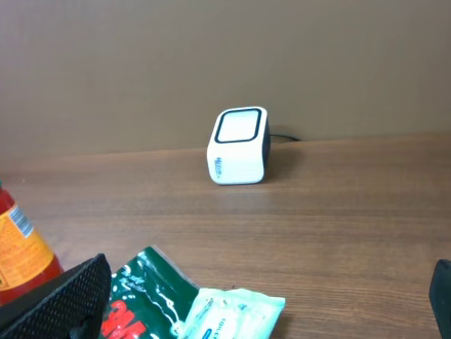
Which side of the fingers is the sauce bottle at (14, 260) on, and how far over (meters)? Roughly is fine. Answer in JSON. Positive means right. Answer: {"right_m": -0.24}
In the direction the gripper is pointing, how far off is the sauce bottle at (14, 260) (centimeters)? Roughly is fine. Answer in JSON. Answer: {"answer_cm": 17}
